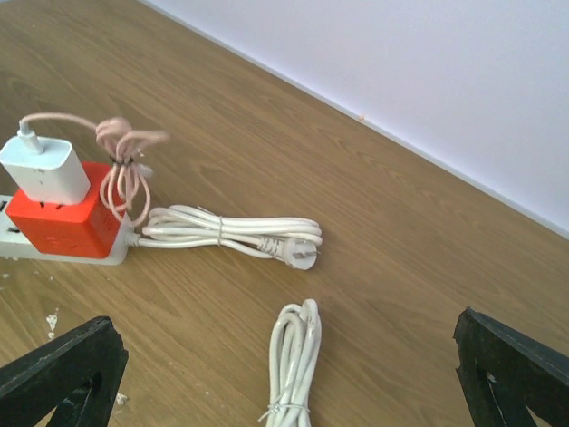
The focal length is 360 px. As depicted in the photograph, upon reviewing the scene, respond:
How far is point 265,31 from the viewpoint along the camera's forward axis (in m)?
0.565

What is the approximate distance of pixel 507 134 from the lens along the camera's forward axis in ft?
1.411

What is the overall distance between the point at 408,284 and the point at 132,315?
267 mm

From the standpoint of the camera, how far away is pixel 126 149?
24.8 centimetres

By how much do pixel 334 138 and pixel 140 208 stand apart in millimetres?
269

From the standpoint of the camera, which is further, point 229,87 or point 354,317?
point 229,87

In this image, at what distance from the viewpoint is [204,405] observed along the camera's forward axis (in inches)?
10.87

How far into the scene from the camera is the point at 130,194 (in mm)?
273

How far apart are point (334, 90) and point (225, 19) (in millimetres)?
235

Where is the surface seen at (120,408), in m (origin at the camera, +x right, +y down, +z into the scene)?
(-0.125, 0.149, 0.269)

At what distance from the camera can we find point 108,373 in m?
0.088

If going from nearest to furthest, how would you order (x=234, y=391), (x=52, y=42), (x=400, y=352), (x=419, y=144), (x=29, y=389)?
(x=29, y=389) < (x=234, y=391) < (x=400, y=352) < (x=419, y=144) < (x=52, y=42)

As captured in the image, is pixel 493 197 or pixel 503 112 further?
pixel 493 197

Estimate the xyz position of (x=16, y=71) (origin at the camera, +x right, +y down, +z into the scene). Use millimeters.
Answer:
(-381, -203, 503)

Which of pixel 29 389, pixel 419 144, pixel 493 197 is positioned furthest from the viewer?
pixel 419 144

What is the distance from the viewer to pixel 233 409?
0.277 m

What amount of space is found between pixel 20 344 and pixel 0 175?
204 millimetres

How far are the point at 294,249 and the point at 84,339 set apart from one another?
0.862ft

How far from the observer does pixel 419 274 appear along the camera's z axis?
1.225 ft

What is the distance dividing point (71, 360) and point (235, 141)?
16.23 inches

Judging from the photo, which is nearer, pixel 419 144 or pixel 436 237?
pixel 436 237

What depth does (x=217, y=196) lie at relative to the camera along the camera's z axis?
1.333 feet

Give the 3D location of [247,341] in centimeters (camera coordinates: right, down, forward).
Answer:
(-3.2, 11.2, 31.1)
